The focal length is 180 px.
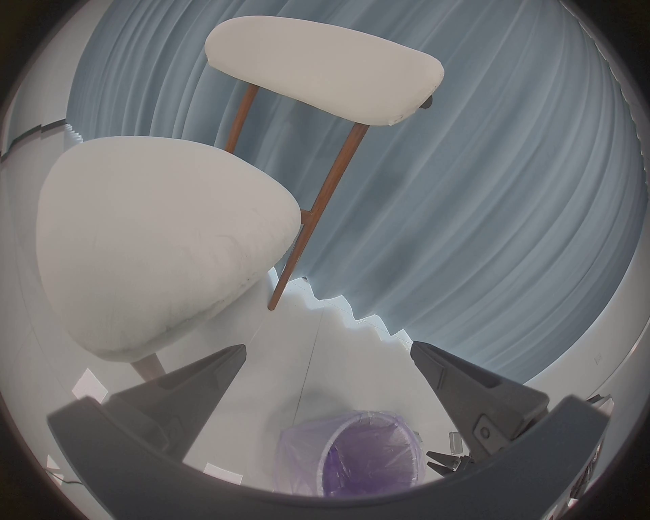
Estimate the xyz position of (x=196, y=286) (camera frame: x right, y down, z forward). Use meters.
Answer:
(-0.081, 0.017, 0.094)

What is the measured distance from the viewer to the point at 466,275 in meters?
0.55

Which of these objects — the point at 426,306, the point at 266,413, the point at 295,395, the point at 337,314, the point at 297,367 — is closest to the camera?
the point at 266,413

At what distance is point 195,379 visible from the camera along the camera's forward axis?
49mm

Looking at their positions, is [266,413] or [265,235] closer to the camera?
[265,235]

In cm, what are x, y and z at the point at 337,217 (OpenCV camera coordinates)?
(4.1, -14.2, 57.7)

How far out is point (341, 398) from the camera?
0.48m

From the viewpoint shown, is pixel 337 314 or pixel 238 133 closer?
pixel 238 133

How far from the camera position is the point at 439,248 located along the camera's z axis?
1.579ft

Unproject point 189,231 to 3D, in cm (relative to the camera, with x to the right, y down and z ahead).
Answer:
(-10.3, -2.2, 11.2)

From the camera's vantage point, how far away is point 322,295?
27.47 inches

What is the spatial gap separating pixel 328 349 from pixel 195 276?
0.61 m

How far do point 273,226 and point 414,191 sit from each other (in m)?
0.47

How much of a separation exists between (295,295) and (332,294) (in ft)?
0.52

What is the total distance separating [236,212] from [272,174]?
38.0 cm

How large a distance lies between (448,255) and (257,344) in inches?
28.85

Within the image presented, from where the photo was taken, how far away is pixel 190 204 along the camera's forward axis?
0.13 m

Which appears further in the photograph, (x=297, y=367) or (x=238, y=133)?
(x=297, y=367)

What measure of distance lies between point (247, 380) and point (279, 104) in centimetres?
79.8

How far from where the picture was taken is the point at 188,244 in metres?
0.10

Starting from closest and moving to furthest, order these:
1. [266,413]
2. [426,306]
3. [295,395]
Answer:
[266,413] < [295,395] < [426,306]

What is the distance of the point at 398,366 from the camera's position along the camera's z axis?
70.1cm

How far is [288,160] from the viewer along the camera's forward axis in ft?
1.52
